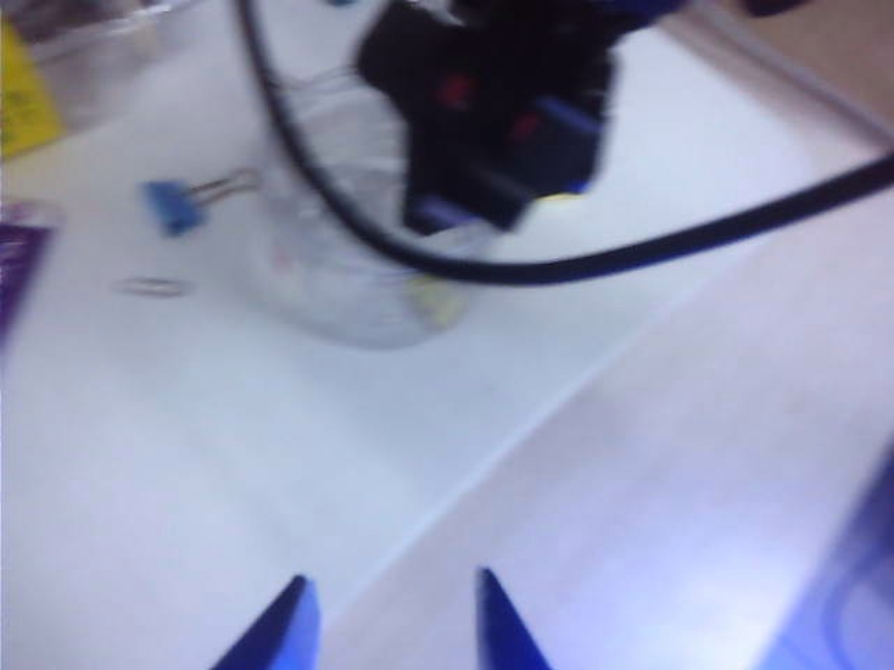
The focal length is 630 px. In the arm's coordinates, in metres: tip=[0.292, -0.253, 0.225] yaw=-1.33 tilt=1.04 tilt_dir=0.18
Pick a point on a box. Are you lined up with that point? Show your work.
Box: pixel (351, 267)
Where the gripper would land, going straight down: (378, 659)
Error right in the image ≈ -0.027 m
Error up in the image ≈ 0.161 m
Image right, in the arm's axes = (cos(yaw), sin(yaw)) = (cos(-1.33), sin(-1.33)) = (0.238, -0.971)
Image up, in the arm's axes = (-sin(yaw), cos(yaw)) = (0.971, 0.238)
Move = error right × image right + error up × image up = -0.027 × (0.238, -0.971) + 0.161 × (0.971, 0.238) = (0.150, 0.065) m
New position = tip + move = (0.292, -0.253) + (0.150, 0.065) = (0.442, -0.188) m
Distance to move = √(0.150² + 0.065²) = 0.163 m
Lined up (within 0.02 m)? 0.163 ≥ 0.02, so no
